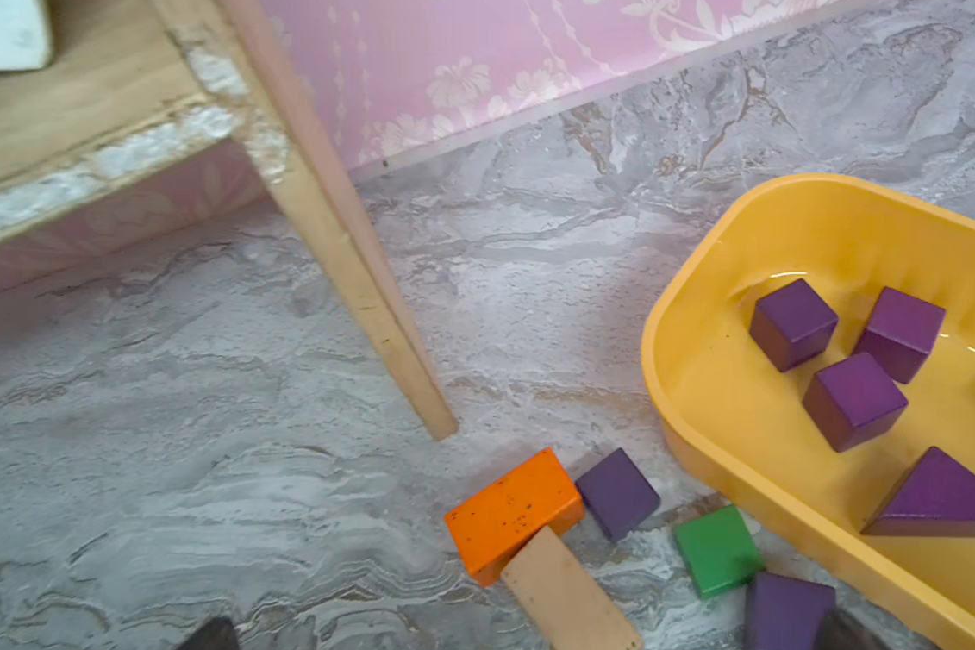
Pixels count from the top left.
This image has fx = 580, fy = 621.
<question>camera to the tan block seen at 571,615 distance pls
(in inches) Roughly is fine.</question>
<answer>The camera is 9 in from the tan block seen at 571,615.</answer>
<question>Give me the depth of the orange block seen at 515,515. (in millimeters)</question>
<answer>Close to 266 mm.</answer>
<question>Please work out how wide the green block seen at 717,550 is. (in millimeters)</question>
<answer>About 32 mm, judging by the image.</answer>
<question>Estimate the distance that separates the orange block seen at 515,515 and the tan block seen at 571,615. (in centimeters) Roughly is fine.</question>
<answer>That's roughly 5 cm.</answer>
